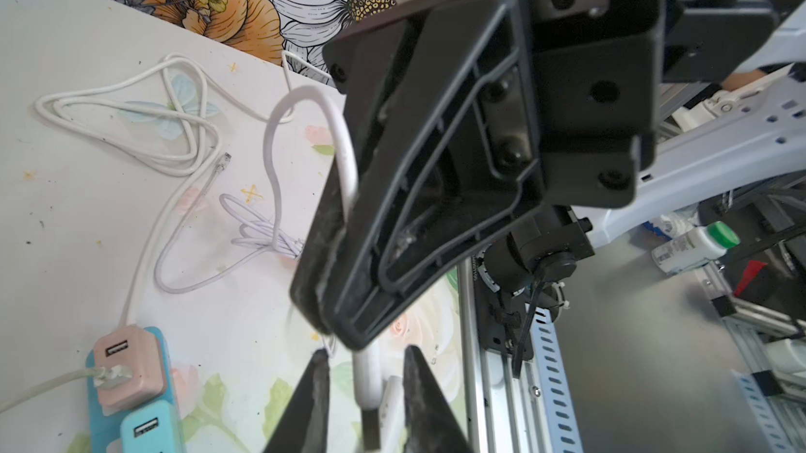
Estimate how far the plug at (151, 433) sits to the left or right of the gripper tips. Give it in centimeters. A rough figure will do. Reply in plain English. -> The sideways correction needed to align the end effector with the plug at (151, 433) is 13 centimetres left.
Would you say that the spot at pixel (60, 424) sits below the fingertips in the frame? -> Yes.
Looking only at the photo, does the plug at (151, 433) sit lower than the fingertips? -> Yes.
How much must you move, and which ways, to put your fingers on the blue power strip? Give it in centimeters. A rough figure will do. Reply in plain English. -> Your fingertips get to the blue power strip if you move the hand 18 centimetres left, 15 centimetres down and 7 centimetres forward.
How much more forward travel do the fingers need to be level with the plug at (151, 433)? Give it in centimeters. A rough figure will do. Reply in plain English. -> Along the gripper's pointing direction, the plug at (151, 433) lies ahead of the fingertips by 5 centimetres.
